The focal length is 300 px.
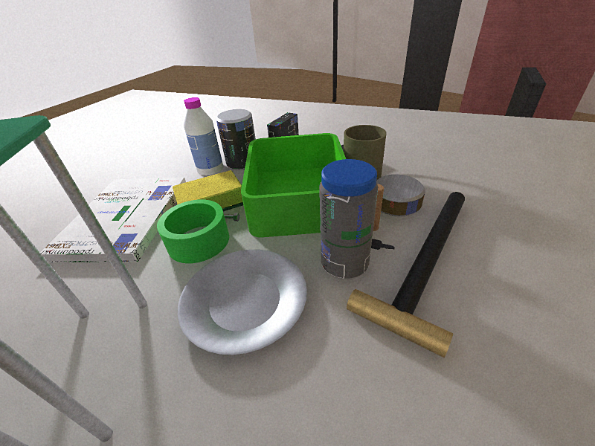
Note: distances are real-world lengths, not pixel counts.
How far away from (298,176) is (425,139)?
1.104ft

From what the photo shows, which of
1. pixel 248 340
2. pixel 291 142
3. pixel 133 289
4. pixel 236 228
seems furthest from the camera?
pixel 291 142

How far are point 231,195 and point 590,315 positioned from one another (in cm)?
51.0

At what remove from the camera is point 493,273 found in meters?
0.399

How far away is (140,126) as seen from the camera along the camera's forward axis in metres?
0.923

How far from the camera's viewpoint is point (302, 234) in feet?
1.590

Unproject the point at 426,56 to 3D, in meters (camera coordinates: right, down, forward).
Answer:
(0.632, -0.818, 1.495)

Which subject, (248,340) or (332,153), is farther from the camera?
(332,153)

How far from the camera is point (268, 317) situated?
1.193 ft

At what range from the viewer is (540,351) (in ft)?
1.035

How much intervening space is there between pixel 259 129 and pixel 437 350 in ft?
2.313

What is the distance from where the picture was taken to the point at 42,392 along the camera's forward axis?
214mm

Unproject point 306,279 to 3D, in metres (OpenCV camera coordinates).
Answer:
(0.012, 0.076, 0.412)

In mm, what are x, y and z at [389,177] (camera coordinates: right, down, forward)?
(162, -80, 536)

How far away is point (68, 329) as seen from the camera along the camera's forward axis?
373 mm

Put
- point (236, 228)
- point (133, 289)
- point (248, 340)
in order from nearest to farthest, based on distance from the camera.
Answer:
point (248, 340) → point (133, 289) → point (236, 228)

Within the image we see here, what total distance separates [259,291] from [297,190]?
0.798ft

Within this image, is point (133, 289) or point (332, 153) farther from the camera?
point (332, 153)

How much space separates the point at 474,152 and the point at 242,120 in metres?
0.499

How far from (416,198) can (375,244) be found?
0.109 metres

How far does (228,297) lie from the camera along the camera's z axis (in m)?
0.391

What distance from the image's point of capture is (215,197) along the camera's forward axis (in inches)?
20.63

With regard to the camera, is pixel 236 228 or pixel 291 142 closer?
pixel 236 228
